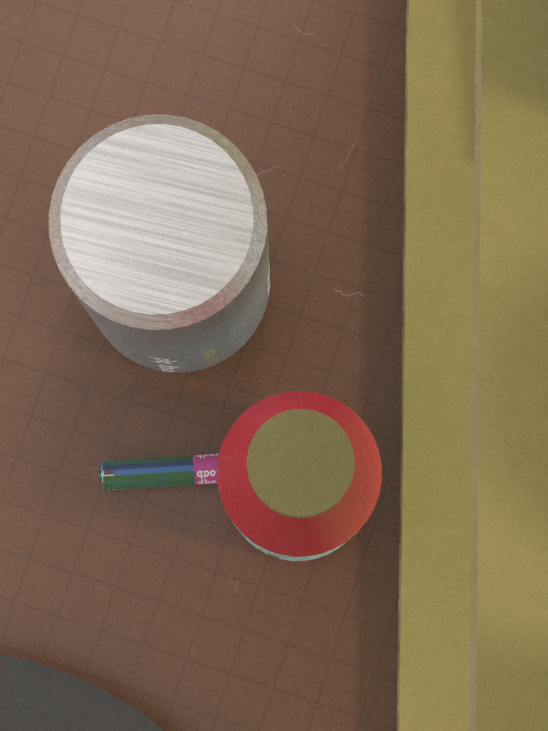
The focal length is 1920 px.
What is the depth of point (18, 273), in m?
0.70
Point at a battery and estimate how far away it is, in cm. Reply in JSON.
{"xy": [159, 472], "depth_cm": 67.7}
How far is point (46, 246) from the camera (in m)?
0.70
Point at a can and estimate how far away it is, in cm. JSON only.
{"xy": [164, 240], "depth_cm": 57.3}
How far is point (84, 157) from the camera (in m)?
0.58
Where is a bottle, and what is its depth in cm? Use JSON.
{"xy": [299, 475], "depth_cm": 53.2}
